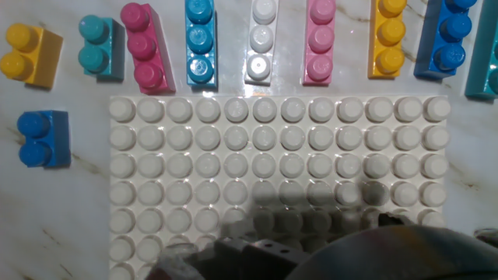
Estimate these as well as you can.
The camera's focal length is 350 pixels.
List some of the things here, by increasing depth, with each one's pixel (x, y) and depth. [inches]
light pink building block: [146, 43], 14.4 in
blue toy building block: [200, 15], 14.5 in
blue toy building block: [447, 22], 14.6 in
blue toy building block: [102, 56], 14.6 in
yellow toy building block: [387, 29], 15.1 in
light pink building block: [320, 29], 15.2 in
blue toy building block: [46, 133], 15.2 in
yellow toy building block: [33, 58], 15.2 in
white toy building block: [263, 20], 15.4 in
white building block baseplate: [309, 173], 15.8 in

